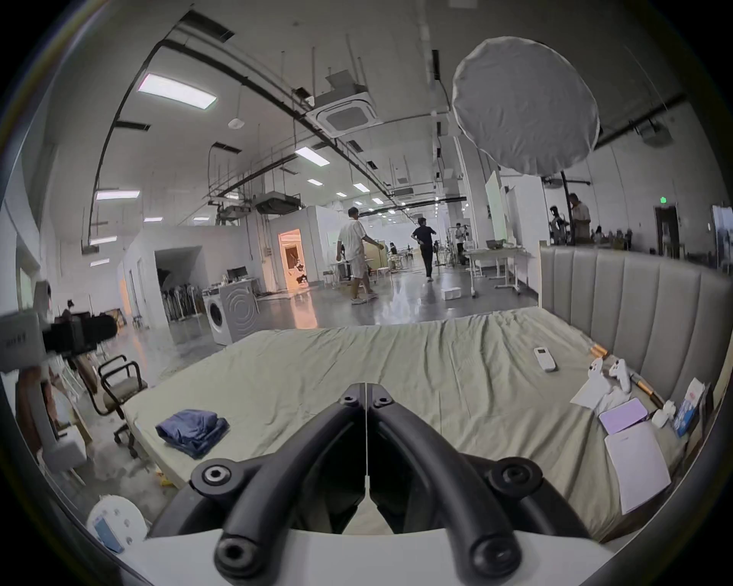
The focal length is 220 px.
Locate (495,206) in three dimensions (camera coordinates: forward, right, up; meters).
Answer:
(3.567, 2.538, 1.714)

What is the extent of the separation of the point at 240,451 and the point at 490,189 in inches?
199.27

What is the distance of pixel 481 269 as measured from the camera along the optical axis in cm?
523.0

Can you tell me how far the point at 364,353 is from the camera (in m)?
0.918

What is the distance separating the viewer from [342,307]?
13.715 feet

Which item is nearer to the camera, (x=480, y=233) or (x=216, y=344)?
(x=216, y=344)

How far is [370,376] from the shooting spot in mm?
724

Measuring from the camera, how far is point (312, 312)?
4.149m

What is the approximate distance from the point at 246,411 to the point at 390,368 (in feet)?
1.737

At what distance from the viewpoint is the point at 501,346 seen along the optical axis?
72.9cm

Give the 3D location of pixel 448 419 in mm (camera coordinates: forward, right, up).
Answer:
(454, 202, -313)

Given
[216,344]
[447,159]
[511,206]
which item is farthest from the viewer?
[447,159]

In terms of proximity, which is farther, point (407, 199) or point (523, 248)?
point (407, 199)

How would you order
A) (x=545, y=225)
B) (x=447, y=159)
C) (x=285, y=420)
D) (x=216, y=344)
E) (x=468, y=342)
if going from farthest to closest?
(x=447, y=159) > (x=216, y=344) > (x=545, y=225) > (x=468, y=342) > (x=285, y=420)

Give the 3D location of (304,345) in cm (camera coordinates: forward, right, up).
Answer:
(111.4, -33.5, -28.3)

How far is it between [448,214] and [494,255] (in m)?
4.791

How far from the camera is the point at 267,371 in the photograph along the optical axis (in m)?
0.855

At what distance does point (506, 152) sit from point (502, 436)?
4.543 ft

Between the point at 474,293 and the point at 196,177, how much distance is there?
9616 millimetres

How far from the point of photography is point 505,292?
3.109 m

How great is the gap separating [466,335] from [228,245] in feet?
28.403

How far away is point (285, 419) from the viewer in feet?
1.758
